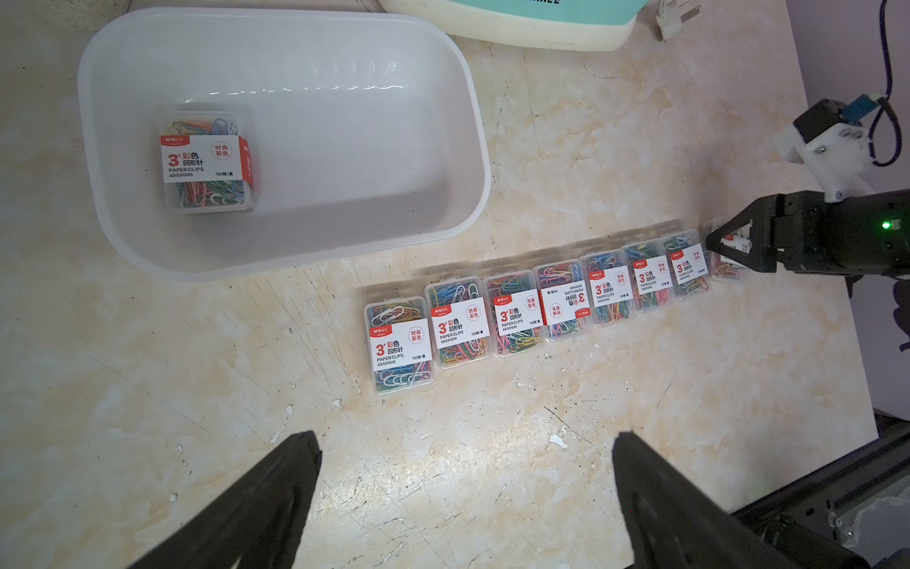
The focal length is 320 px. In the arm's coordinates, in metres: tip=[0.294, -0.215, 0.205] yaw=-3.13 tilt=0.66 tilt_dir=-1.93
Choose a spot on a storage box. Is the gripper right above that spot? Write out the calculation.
Storage box: at (344, 123)
Going straight down, the gripper lands at: (400, 370)
Error right in the image ≈ -0.053 m
Error up in the image ≈ 0.199 m
Image right, in the arm's axes = (cos(yaw), sin(yaw)) = (cos(-3.13), sin(-3.13)) = (-1.000, -0.012)
Image up, in the arm's axes = (-sin(yaw), cos(yaw)) = (0.012, -1.000)
Move = error right * image right + error up * image up = -0.053 * (-1.000, -0.012) + 0.199 * (0.012, -1.000) = (0.055, -0.198) m
Target = tip + move = (0.294, -0.215) + (0.055, -0.198) = (0.349, -0.413) m
Distance to move = sqrt(0.055^2 + (-0.198)^2) = 0.205 m
Lined up (within 0.02 m)? 0.205 >= 0.02, so no
